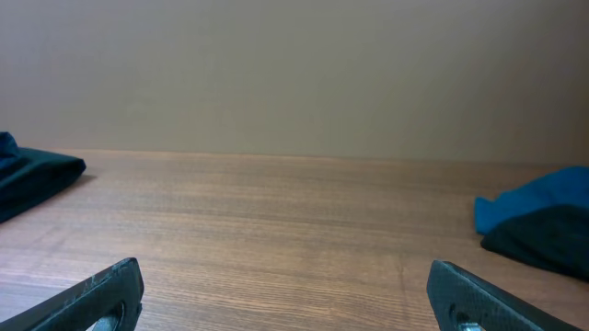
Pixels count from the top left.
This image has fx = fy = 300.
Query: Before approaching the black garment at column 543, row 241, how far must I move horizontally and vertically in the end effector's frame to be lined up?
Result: 288 millimetres to the right, then 150 millimetres down.
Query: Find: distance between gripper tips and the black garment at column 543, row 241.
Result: 383 millimetres.
